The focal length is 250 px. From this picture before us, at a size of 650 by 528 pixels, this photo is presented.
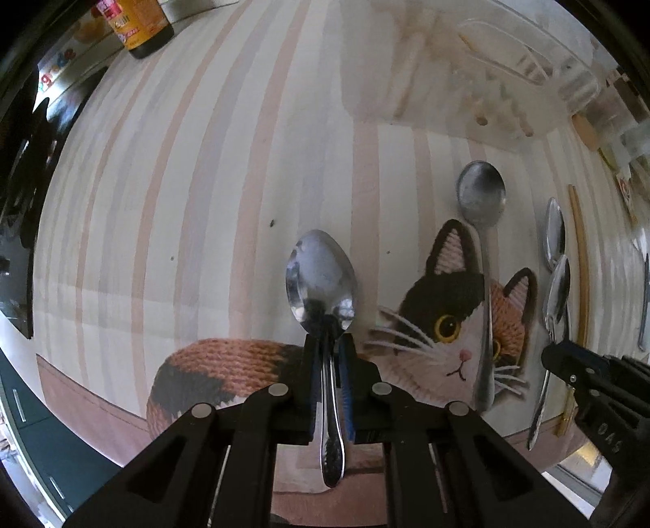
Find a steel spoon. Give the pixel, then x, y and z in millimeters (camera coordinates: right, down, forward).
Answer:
[321,280], at (-2, 2, 116)

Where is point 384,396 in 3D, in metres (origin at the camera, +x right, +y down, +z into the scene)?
(0.019, 0.040, 0.075)

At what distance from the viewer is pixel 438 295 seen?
4.71 inches

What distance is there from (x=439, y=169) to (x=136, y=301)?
0.637 ft

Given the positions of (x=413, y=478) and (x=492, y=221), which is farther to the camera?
(x=492, y=221)

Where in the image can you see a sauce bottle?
(138, 24)

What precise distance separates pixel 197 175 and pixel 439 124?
6.02 inches

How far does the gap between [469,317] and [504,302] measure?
0.028 m

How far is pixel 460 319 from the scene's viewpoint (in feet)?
0.390

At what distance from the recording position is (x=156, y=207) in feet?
0.392

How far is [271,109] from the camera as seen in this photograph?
4.90 inches

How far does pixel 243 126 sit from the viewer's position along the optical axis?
0.124m

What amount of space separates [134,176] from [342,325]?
0.167m

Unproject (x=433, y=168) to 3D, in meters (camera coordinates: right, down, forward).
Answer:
(0.061, -0.062, 0.123)

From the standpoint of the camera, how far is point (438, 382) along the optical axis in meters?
0.117

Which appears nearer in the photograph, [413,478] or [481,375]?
[413,478]

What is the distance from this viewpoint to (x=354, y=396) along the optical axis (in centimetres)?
7.6

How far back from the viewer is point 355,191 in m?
0.121
